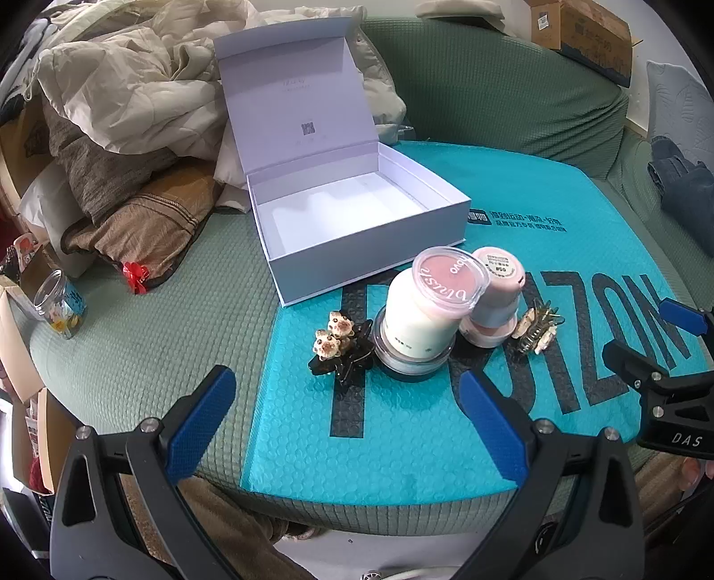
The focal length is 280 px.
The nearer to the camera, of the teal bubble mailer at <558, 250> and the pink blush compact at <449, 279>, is the pink blush compact.
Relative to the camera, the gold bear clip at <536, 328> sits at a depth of 201 millimetres.
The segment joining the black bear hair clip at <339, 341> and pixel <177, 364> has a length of 171 millimetres.
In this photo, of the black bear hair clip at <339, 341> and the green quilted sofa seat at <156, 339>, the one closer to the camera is the black bear hair clip.
